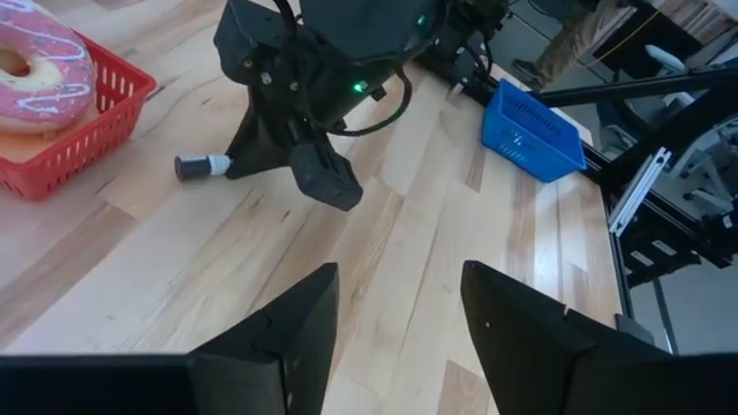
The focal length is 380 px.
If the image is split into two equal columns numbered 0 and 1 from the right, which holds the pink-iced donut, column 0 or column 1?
column 1
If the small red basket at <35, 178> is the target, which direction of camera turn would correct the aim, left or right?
left
